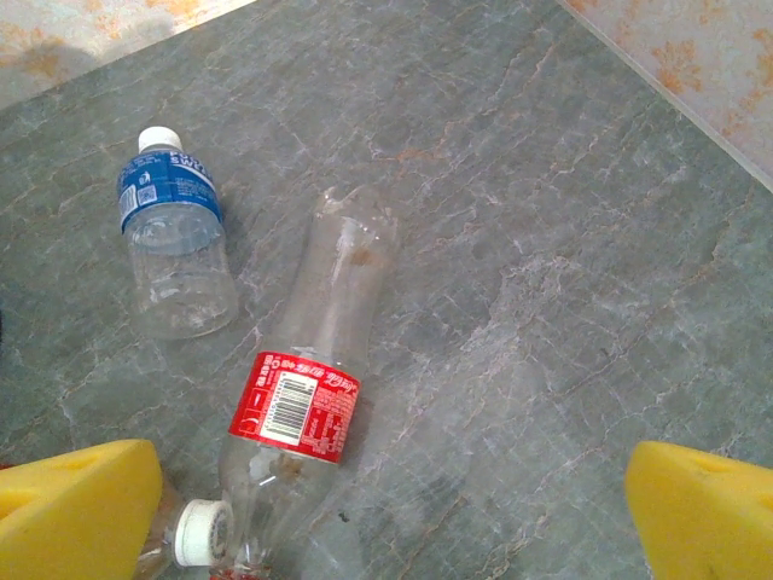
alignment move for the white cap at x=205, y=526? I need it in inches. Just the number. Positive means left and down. [3.6, 5.3]
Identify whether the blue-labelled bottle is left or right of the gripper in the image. left
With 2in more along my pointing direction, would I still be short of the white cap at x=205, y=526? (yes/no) Yes
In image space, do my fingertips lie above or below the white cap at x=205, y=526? Above
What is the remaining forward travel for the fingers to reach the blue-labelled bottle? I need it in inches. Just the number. 9.0
